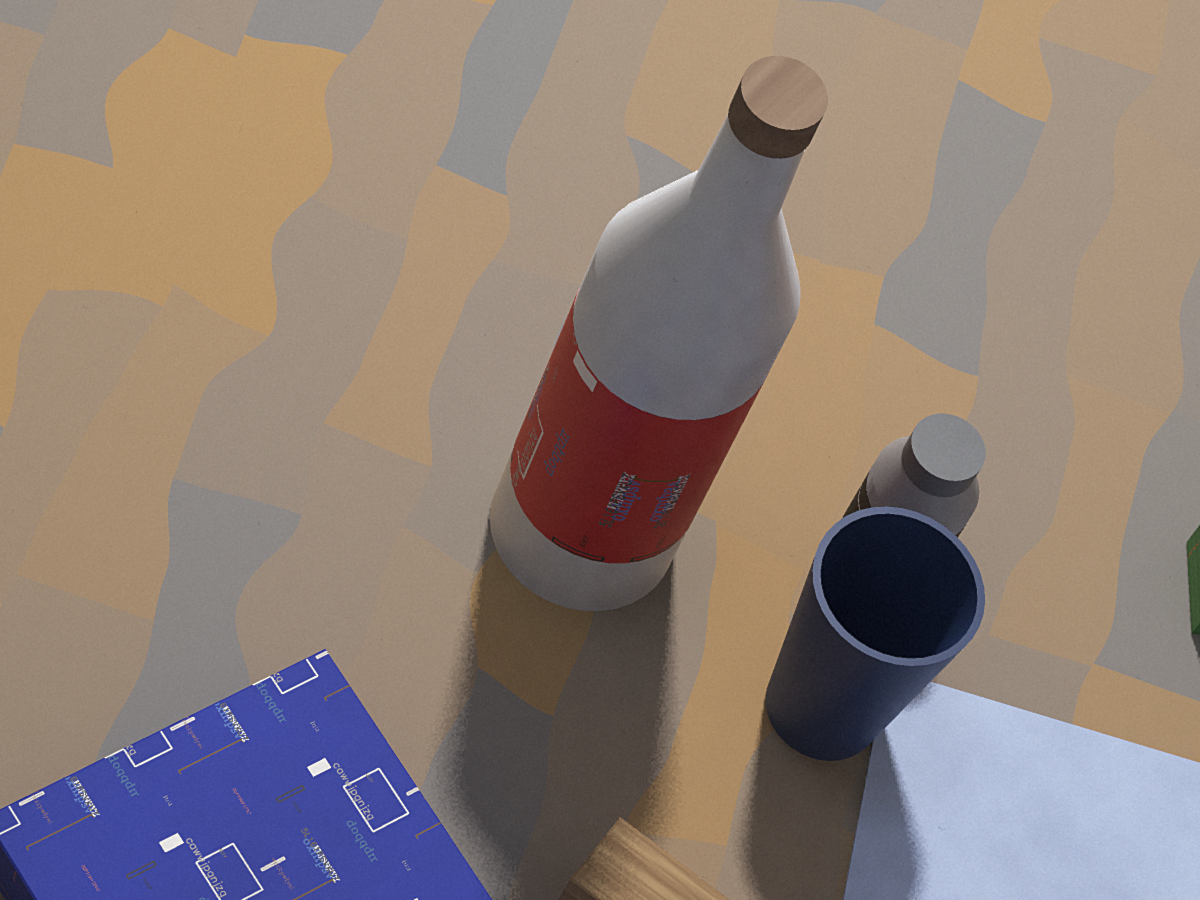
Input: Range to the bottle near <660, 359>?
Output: 1.33m
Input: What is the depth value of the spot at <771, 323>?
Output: 1.33m
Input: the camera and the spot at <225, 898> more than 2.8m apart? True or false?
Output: False
